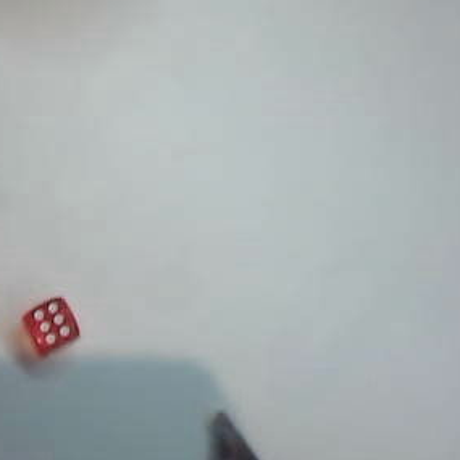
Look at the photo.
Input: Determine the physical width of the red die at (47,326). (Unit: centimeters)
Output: 1.2 centimeters
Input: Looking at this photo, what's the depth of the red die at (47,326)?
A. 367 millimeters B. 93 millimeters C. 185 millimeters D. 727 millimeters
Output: C.
